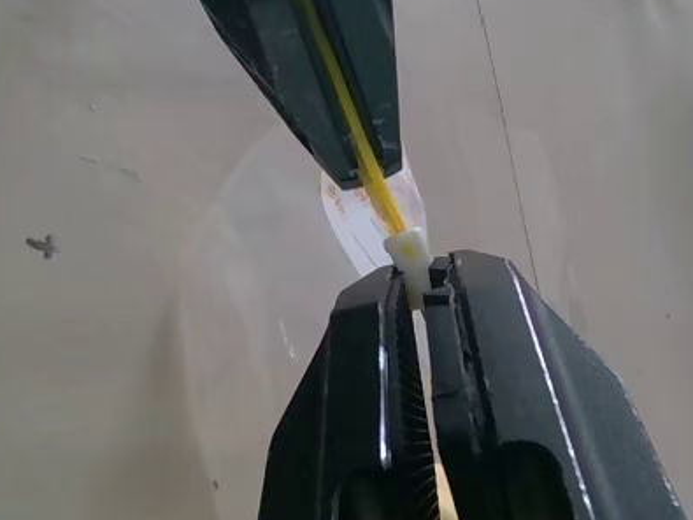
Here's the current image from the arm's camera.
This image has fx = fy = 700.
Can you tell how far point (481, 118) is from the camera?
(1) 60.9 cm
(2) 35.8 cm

(2)

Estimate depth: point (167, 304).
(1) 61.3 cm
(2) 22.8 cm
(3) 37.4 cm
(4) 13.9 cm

(2)

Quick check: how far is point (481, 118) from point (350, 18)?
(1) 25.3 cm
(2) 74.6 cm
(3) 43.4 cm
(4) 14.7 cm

(1)

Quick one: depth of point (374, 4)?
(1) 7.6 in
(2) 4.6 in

(2)

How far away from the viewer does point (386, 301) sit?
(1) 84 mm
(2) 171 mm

(1)

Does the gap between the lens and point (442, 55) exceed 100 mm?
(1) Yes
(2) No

(1)

